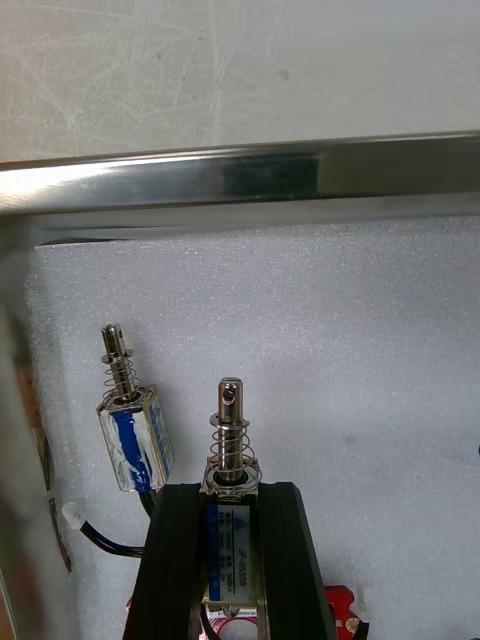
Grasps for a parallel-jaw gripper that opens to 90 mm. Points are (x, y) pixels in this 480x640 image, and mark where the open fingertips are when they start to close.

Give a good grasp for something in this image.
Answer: [[80, 409], [190, 392]]

